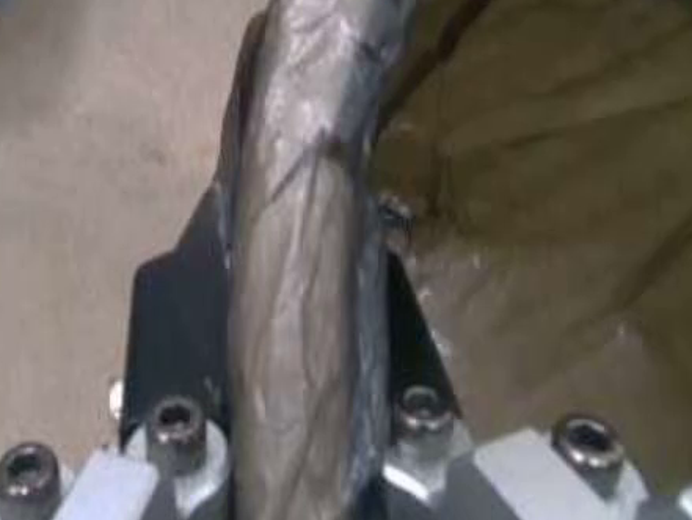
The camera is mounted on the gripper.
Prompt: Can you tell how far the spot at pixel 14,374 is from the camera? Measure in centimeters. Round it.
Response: Approximately 47 cm

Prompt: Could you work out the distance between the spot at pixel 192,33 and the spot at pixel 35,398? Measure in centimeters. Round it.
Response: Approximately 30 cm

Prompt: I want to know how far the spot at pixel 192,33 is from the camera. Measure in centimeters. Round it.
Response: Approximately 66 cm

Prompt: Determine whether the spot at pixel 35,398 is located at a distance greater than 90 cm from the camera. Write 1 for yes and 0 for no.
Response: 0

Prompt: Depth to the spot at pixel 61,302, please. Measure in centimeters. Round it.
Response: Approximately 51 cm

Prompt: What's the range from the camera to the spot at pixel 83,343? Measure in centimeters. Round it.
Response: Approximately 50 cm

